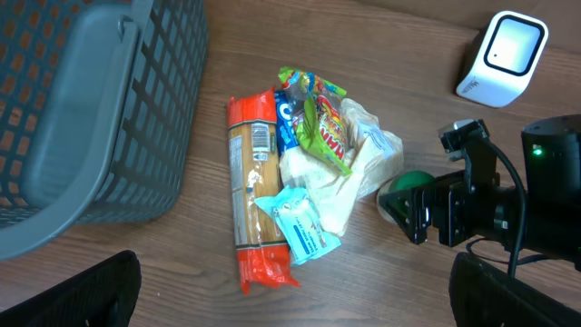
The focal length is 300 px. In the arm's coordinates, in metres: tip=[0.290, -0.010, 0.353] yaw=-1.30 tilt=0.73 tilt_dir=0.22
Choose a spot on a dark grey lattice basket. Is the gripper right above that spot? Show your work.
Dark grey lattice basket: at (107, 119)
Going straight down, the gripper lands at: (278, 252)
Error right in the image ≈ -0.133 m
Error up in the image ≈ 0.097 m
Image right, in the arm's axes = (cos(yaw), sin(yaw)) = (cos(-1.30), sin(-1.30)) = (0.267, -0.964)
Image up, in the arm's axes = (-sin(yaw), cos(yaw)) = (0.964, 0.267)
Move = error right × image right + error up × image up = -0.133 × (0.267, -0.964) + 0.097 × (0.964, 0.267) = (0.058, 0.154) m
Target = tip + move = (0.290, -0.010) + (0.058, 0.154) = (0.348, 0.144) m
Length of the move = √(0.058² + 0.154²) = 0.165 m
Lined up (within 0.02 m)? 0.165 ≥ 0.02, so no
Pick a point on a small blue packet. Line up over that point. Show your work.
Small blue packet: at (289, 207)
Going straight down, the gripper lands at: (278, 252)
Error right in the image ≈ 0.012 m
Error up in the image ≈ 0.059 m
Image right, in the arm's axes = (cos(yaw), sin(yaw)) = (cos(-1.30), sin(-1.30)) = (0.267, -0.964)
Image up, in the arm's axes = (-sin(yaw), cos(yaw)) = (0.964, 0.267)
Move = error right × image right + error up × image up = 0.012 × (0.267, -0.964) + 0.059 × (0.964, 0.267) = (0.060, 0.004) m
Target = tip + move = (0.290, -0.010) + (0.060, 0.004) = (0.350, -0.006) m
Length of the move = √(0.060² + 0.004²) = 0.060 m
Lined up already (within 0.02 m)? 0.060 ≥ 0.02, so no
